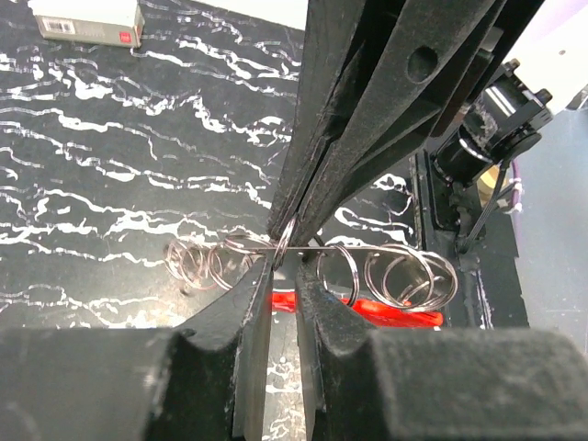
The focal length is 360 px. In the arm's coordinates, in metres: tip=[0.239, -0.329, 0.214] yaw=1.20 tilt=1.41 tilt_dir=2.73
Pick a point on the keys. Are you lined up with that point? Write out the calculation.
Keys: at (286, 241)
Going straight down, the gripper lands at: (233, 357)
Error right in the picture ≈ -0.002 m
Error up in the picture ≈ 0.003 m
Picture right, in the arm's axes = (cos(yaw), sin(yaw)) = (cos(1.20), sin(1.20)) = (0.362, 0.932)
Picture up, in the arm's axes = (-sin(yaw), cos(yaw)) = (-0.932, 0.362)
Move = error right · picture right + error up · picture up = -0.002 · (0.362, 0.932) + 0.003 · (-0.932, 0.362) = (-0.004, -0.001) m
Goal = tip + move = (0.239, -0.329) + (-0.004, -0.001) = (0.235, -0.330) m
Distance to move = √((-0.004)² + (-0.001)²) = 0.004 m
Lined up (within 0.02 m)? 0.004 < 0.02, so yes
